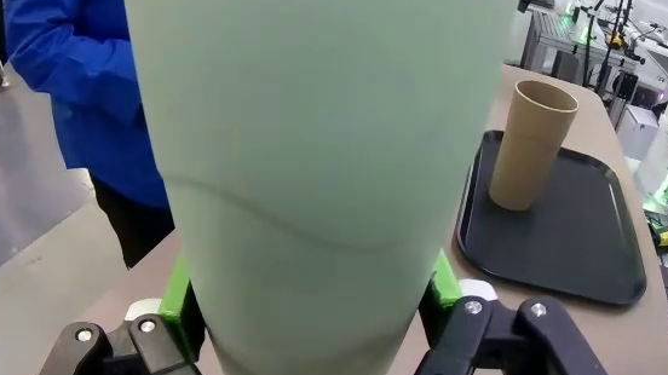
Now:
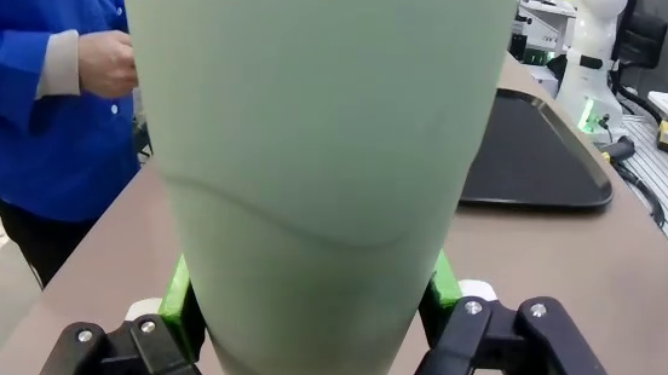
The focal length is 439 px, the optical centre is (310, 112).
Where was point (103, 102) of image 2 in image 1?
hidden
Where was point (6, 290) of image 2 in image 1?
[90, 239]
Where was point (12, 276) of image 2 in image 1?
[99, 227]
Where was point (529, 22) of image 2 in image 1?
[642, 62]
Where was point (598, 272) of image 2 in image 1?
hidden
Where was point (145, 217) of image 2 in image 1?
hidden
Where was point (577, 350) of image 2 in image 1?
on the gripper
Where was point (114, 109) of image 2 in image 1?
hidden
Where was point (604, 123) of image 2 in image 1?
out of view
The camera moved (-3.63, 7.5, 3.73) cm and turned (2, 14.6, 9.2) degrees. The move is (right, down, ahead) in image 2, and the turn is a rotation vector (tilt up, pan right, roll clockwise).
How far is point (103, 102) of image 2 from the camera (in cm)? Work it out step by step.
Same point in image 1: hidden, so can't triangulate
Depth ≈ 60.6 cm
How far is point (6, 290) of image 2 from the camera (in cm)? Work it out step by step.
Same point in image 1: (90, 239)
Lens distortion: too large to triangulate
Depth ≈ 131.6 cm
